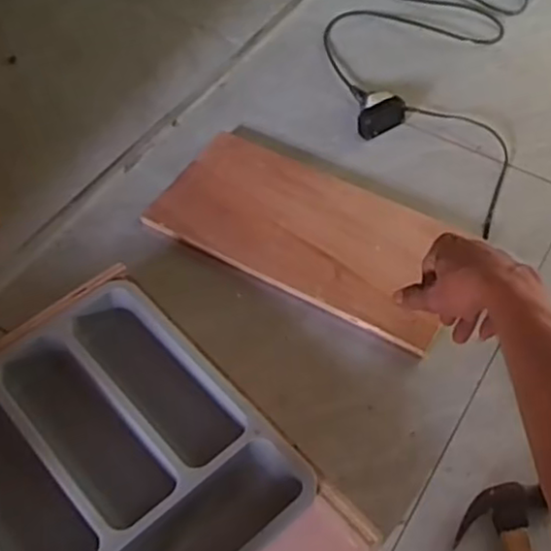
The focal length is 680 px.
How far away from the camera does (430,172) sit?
0.996 metres

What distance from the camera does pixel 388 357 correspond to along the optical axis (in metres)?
0.820

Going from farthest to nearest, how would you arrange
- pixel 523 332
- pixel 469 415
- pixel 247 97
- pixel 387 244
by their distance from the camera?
pixel 247 97 → pixel 387 244 → pixel 469 415 → pixel 523 332

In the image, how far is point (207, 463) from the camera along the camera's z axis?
0.714 meters

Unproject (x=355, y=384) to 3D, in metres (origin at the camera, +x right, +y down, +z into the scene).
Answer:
(0.096, 0.130, 0.800)

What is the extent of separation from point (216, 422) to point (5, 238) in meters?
0.384

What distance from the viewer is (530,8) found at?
1.232m

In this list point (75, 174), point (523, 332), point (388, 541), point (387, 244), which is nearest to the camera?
point (523, 332)

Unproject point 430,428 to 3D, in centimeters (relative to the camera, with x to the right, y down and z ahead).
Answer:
(18.2, 17.9, 77.5)

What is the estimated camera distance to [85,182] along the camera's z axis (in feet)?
3.306

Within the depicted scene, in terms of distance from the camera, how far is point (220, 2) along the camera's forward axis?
1200 mm

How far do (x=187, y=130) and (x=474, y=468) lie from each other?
65.0 cm

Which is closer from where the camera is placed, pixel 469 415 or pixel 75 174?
pixel 469 415

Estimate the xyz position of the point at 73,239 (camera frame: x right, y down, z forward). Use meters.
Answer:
(-0.268, -0.048, 0.950)

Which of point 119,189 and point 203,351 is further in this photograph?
point 119,189

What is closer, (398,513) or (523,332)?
(523,332)

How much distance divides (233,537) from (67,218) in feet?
1.641

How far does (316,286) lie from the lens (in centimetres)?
87.9

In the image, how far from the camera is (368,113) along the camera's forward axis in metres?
1.023

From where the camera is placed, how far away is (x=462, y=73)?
112.4cm

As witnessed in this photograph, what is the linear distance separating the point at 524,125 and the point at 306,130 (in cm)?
34.6

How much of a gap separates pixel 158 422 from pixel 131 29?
0.713 metres

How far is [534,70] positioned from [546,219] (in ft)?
1.117
